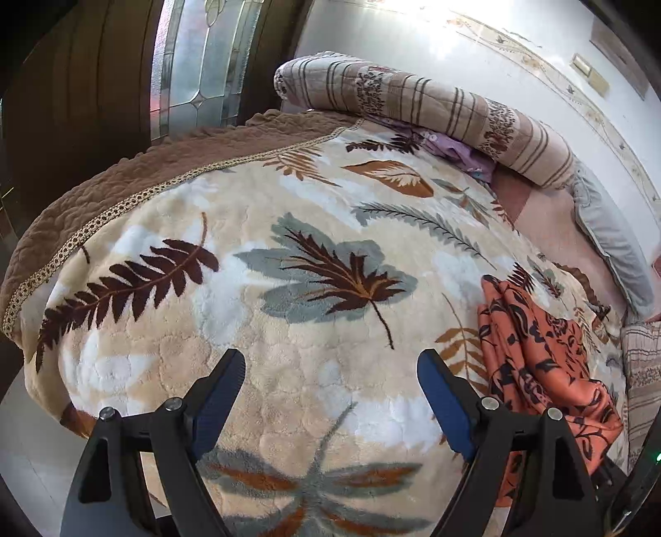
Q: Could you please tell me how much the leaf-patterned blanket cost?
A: The photo can't tell me that.
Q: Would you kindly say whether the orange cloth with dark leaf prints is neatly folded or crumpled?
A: Crumpled
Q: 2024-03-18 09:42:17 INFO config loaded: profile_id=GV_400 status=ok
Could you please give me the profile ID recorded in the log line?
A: GV_400
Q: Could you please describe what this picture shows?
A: A bed covered with a cream leaf-patterned blanket, with a striped bolster, pillows and a crumpled orange cloth on it, is seen past two dark gripper fingers.
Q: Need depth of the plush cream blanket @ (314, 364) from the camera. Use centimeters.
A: Approximately 16 centimeters.
